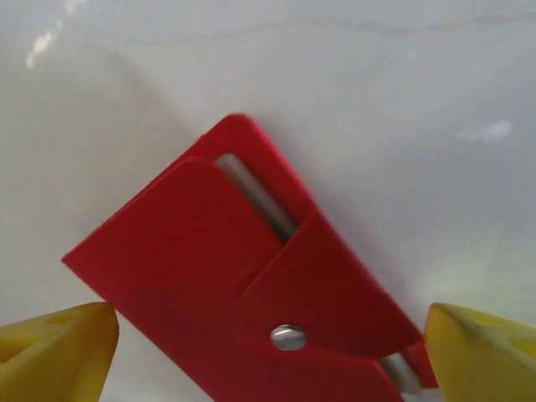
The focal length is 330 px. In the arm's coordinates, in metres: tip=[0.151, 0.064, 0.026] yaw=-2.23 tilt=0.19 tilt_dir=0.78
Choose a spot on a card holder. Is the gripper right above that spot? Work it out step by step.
Card holder: pixel (188, 261)
Spot straight below the gripper: (271, 318)
Gap right in the picture ≈ -0.022 m
Gap up in the picture ≈ 0.017 m
Picture right, in the arm's axes = (cos(yaw), sin(yaw)) = (cos(-2.23), sin(-2.23)) = (-0.612, -0.790)
Picture up, in the arm's axes = (-sin(yaw), cos(yaw)) = (0.790, -0.612)
Move = gap right · picture right + gap up · picture up = -0.022 · (-0.612, -0.790) + 0.017 · (0.790, -0.612) = (0.027, 0.007) m
New position = tip + move = (0.151, 0.064) + (0.027, 0.007) = (0.178, 0.071) m
Length of the move = √(0.027² + 0.007²) = 0.028 m
Lined up (within 0.02 m)? 0.028 ≥ 0.02, so no
